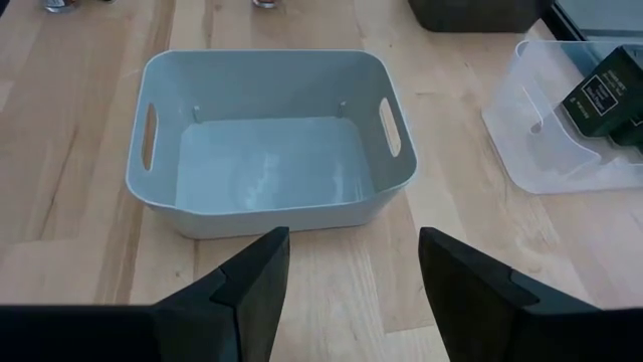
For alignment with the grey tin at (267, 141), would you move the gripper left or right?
Left
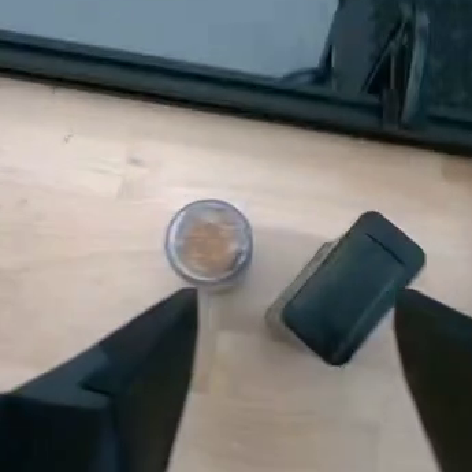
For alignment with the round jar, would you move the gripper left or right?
Left
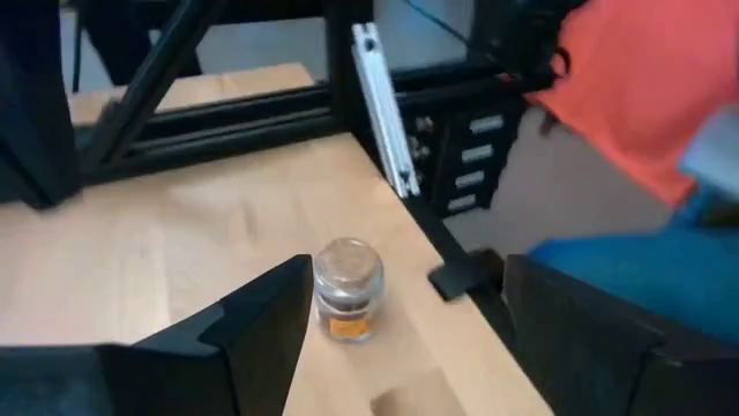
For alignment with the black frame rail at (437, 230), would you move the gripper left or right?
Right
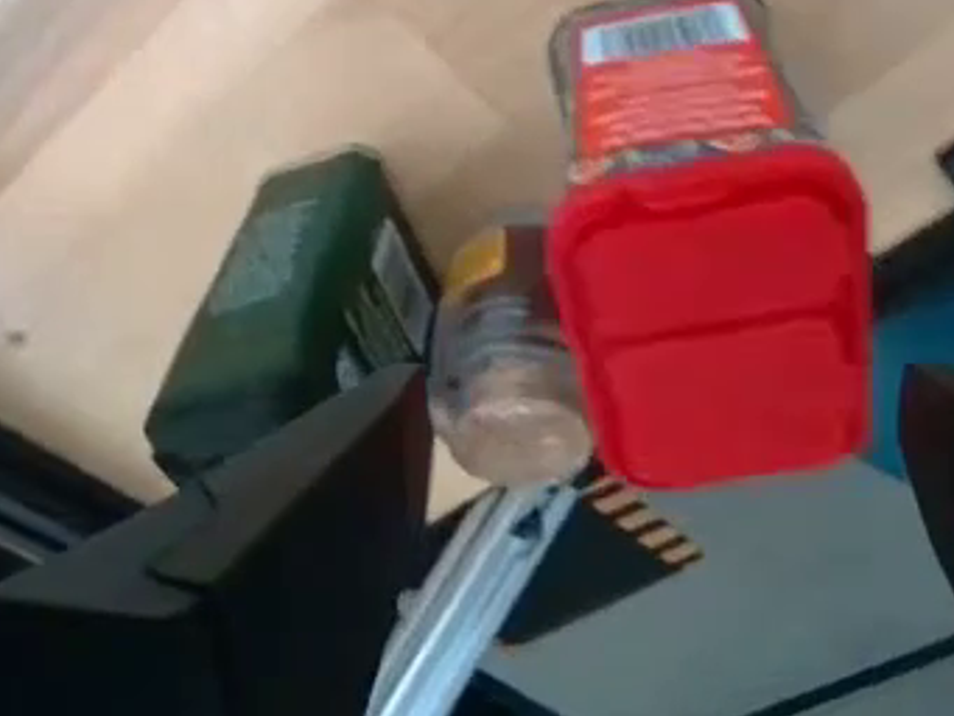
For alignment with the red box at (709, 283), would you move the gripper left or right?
Right
